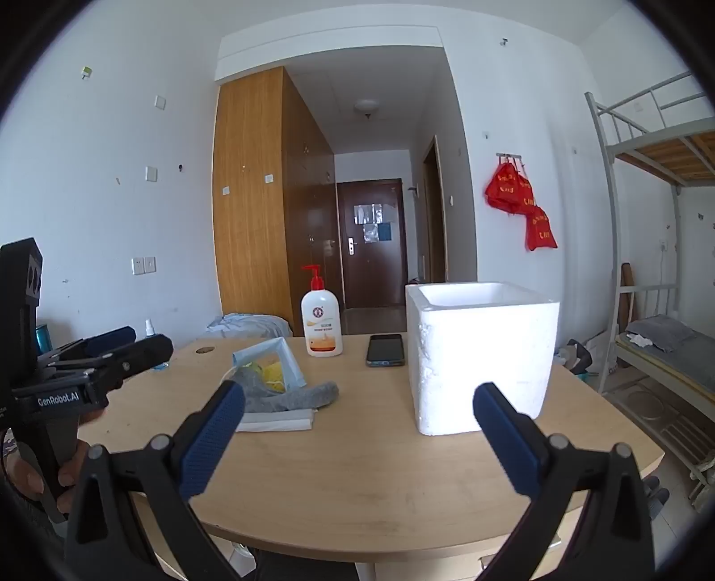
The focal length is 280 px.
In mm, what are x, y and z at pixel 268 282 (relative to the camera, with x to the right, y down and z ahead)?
(-638, -153, 1867)

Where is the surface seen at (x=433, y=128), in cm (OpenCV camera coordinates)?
(73.0, -170.8, 218.5)

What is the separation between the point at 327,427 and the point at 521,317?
0.278m

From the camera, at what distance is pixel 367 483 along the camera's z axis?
0.775ft

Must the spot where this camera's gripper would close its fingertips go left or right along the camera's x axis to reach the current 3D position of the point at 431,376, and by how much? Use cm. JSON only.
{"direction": "right", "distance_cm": 7.8}

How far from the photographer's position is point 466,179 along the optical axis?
1.620 metres

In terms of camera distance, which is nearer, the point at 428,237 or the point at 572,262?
the point at 572,262

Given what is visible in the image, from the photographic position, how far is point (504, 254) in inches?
63.00

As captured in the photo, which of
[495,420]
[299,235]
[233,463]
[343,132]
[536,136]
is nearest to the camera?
[495,420]

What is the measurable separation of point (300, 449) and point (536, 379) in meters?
0.299

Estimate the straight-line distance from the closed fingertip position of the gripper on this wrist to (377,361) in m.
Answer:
0.403

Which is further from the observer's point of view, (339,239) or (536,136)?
(339,239)

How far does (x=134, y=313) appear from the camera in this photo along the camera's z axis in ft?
3.461

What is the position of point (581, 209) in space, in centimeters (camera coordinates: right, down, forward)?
(168.3, -71.3, 146.3)

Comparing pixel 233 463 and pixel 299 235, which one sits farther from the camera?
pixel 299 235

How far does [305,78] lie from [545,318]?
259.5 cm

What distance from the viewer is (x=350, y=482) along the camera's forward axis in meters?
0.240

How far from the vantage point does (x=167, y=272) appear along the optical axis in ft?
4.354

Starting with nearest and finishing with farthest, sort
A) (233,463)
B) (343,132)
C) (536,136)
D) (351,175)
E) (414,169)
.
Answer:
(233,463) → (536,136) → (343,132) → (414,169) → (351,175)

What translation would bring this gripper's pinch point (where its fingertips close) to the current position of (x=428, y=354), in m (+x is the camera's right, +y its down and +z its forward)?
(0.073, 0.016, 0.148)

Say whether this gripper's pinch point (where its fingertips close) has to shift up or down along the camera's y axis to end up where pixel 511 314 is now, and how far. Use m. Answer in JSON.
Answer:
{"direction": "up", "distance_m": 0.026}

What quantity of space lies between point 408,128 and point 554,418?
3.737m

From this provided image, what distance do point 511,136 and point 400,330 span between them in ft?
7.749

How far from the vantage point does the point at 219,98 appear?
157.6 cm

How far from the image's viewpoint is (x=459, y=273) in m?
2.075

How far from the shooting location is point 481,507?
18.1 centimetres

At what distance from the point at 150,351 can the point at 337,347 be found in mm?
472
